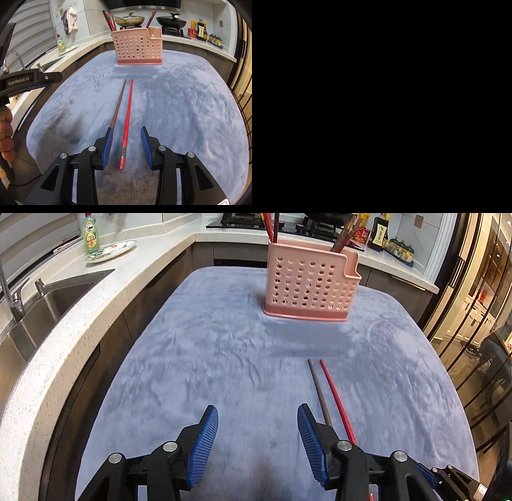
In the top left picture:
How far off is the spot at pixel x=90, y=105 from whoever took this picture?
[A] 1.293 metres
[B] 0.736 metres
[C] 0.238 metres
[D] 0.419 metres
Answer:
[C]
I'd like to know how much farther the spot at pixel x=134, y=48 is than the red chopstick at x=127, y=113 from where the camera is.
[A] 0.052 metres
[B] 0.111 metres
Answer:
[B]
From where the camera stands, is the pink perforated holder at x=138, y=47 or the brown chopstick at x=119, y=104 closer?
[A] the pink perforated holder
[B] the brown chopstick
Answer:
[B]
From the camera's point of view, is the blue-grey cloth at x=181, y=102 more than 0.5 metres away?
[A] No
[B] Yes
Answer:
[A]
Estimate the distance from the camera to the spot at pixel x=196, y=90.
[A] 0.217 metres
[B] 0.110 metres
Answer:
[A]
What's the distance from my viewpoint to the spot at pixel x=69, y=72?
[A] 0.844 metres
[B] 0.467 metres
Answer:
[B]
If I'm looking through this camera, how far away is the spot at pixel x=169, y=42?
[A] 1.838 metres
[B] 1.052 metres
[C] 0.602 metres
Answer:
[C]
